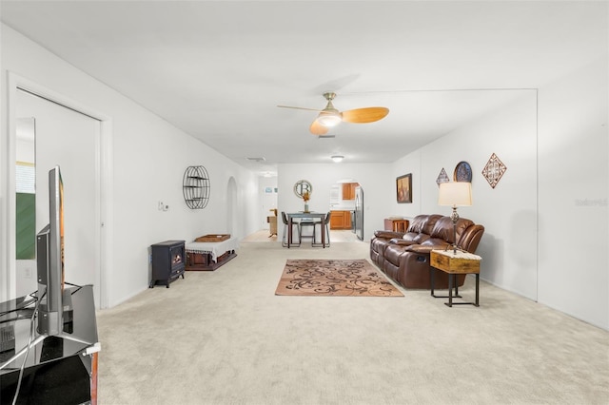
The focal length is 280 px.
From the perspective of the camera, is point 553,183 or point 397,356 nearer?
point 397,356

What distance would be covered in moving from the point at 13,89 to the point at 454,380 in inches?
144

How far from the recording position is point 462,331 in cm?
247

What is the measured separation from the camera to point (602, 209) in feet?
8.34

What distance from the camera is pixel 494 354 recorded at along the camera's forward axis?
2.10 metres

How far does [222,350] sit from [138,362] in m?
0.57

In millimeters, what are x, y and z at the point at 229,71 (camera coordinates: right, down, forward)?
(-714, -1250, 2693)

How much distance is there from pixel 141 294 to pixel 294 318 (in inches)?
83.5

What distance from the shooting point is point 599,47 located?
2.33 metres

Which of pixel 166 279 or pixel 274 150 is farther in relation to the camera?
pixel 274 150

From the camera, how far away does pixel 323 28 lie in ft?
6.66

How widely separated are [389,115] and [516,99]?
1499 millimetres

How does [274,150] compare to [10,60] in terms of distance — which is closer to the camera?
[10,60]

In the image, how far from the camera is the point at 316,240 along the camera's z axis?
8422 millimetres

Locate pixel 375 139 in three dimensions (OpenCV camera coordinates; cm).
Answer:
(138, -123, 547)

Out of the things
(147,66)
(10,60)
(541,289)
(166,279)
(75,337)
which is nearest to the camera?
(75,337)

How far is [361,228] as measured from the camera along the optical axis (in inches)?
346

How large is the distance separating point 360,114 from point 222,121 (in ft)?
7.66

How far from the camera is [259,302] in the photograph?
126 inches

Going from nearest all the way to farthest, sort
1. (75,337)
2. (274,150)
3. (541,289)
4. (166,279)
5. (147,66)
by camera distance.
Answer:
(75,337), (147,66), (541,289), (166,279), (274,150)

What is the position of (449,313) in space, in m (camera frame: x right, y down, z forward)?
(1.49, 1.14, 2.89)

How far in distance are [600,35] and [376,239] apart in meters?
3.72

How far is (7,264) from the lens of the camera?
6.54ft
